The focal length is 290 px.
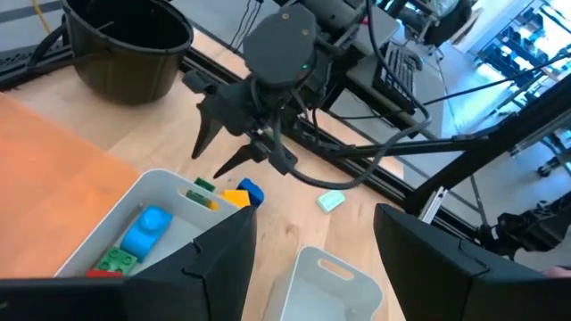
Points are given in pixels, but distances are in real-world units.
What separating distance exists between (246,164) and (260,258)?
178mm

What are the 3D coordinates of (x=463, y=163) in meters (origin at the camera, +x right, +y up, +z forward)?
(0.353, 0.000, 0.576)

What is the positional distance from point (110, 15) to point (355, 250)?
59.7 cm

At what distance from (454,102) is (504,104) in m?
1.364

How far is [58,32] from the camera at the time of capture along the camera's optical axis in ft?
1.545

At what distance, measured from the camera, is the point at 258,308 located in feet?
1.269

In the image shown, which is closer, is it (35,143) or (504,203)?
(35,143)

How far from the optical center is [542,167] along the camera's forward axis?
13.883 feet

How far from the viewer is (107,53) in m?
0.389

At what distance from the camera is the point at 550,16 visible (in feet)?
12.594

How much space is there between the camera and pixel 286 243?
1.545 ft

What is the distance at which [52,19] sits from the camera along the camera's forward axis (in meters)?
1.673

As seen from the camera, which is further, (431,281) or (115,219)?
(115,219)

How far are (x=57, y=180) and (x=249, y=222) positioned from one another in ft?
1.286

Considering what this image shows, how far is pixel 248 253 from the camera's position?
0.300ft

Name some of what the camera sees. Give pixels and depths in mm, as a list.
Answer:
- green brick (113, 261): 316 mm

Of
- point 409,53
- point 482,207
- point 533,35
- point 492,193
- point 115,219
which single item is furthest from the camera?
point 533,35

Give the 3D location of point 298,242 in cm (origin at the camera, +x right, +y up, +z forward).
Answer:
(1.8, -13.3, 48.3)
